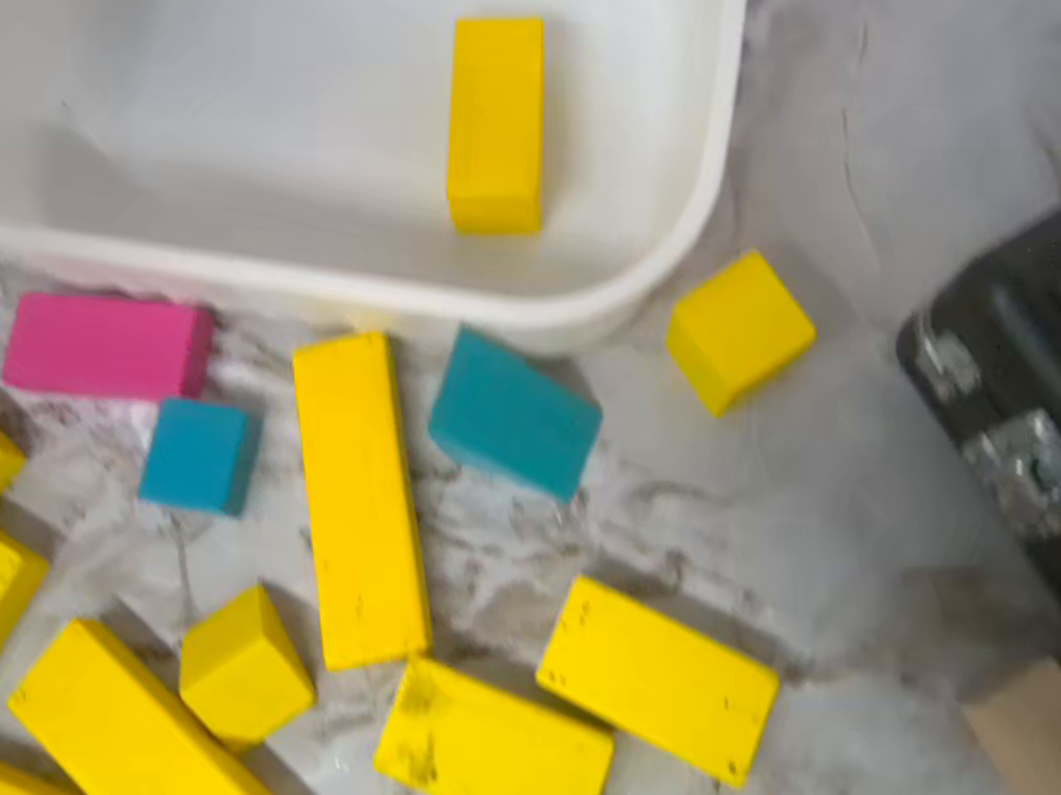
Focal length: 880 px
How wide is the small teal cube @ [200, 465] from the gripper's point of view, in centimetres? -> roughly 3.2 cm
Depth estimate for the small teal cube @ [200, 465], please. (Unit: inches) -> roughly 10.5 in
